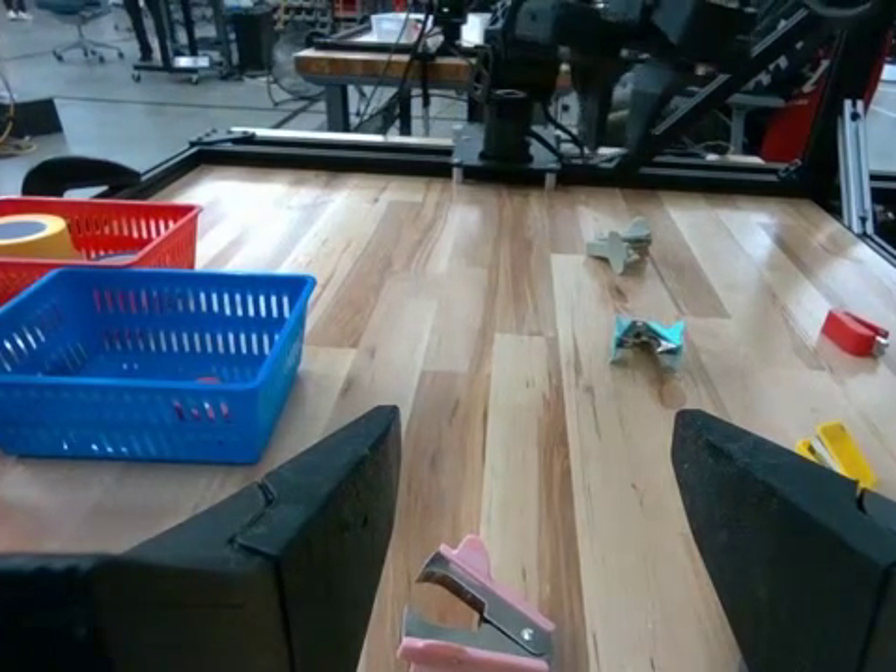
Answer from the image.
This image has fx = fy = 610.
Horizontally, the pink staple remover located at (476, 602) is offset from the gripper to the left.
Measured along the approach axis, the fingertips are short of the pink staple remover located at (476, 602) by 3 in.
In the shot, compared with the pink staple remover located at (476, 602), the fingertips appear higher.
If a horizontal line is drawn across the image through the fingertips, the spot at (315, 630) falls below it.
